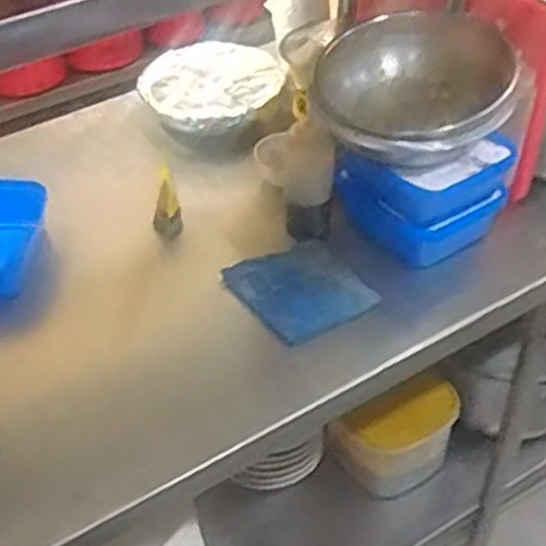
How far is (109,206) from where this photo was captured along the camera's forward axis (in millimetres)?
1224

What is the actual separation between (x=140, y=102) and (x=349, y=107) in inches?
16.29

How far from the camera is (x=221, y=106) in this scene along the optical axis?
4.372 ft

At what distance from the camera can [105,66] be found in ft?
7.31

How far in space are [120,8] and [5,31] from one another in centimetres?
12.3

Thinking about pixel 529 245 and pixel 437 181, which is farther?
pixel 529 245

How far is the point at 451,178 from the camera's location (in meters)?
1.03

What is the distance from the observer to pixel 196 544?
4.043 feet

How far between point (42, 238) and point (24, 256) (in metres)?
0.04

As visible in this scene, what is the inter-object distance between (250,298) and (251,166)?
30.2 centimetres

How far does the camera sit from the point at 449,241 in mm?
1128

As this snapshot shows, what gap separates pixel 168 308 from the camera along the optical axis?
1089 millimetres

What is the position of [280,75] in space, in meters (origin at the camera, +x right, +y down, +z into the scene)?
(0.011, -0.331, 1.323)

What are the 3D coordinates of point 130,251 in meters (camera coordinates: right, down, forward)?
(-0.214, -0.032, 1.165)

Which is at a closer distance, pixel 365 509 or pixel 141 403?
pixel 141 403

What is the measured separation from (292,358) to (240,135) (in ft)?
1.52

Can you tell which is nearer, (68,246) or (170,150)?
(68,246)

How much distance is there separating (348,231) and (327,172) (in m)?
0.09

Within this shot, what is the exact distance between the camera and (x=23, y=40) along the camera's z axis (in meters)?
0.73

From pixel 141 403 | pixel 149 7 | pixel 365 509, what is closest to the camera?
pixel 149 7

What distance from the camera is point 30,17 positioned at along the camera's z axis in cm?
72.6

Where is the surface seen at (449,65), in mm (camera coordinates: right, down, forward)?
(234, -281, 1102)

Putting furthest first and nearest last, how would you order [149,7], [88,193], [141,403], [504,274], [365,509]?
[365,509] → [88,193] → [504,274] → [141,403] → [149,7]
